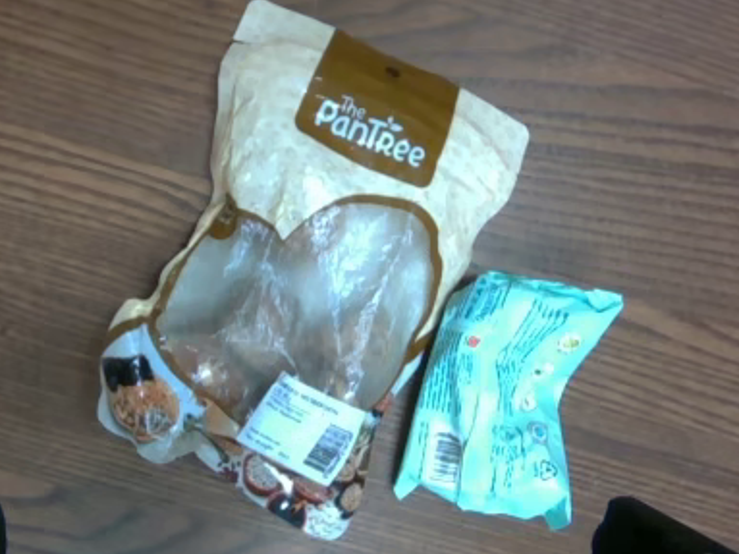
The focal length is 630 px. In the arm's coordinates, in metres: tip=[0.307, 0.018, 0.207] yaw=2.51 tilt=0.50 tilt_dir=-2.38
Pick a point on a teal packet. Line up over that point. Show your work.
Teal packet: pixel (508, 396)
Where the gripper would land: (251, 394)
Offset right in the image ≈ 0.119 m
Offset up in the image ≈ -0.002 m
Image right, in the arm's axes = (cos(yaw), sin(yaw)) = (cos(2.51), sin(2.51)) = (-0.807, 0.590)
Image up, in the arm's axes = (-sin(yaw), cos(yaw)) = (-0.590, -0.807)
Move = offset right · image right + offset up · image up = 0.119 · (-0.807, 0.590) + (-0.002) · (-0.590, -0.807) = (-0.095, 0.072) m
Target = tip + move = (0.307, 0.018) + (-0.095, 0.072) = (0.212, 0.090) m
Distance to move = √((-0.095)² + 0.072²) = 0.119 m
Lined up before the move (within 0.02 m)? 0.119 ≥ 0.02, so no
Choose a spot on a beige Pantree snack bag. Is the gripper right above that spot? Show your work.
Beige Pantree snack bag: pixel (340, 244)
Where the gripper would land: (251, 394)
Offset right in the image ≈ 0.040 m
Offset up in the image ≈ 0.066 m
Image right, in the arm's axes = (cos(yaw), sin(yaw)) = (cos(2.51), sin(2.51)) = (-0.807, 0.590)
Image up, in the arm's axes = (-sin(yaw), cos(yaw)) = (-0.590, -0.807)
Move = offset right · image right + offset up · image up = 0.040 · (-0.807, 0.590) + 0.066 · (-0.590, -0.807) = (-0.071, -0.030) m
Target = tip + move = (0.307, 0.018) + (-0.071, -0.030) = (0.236, -0.012) m
Distance to move = √((-0.071)² + (-0.030)²) = 0.077 m
Lined up (within 0.02 m)? 0.077 ≥ 0.02, so no
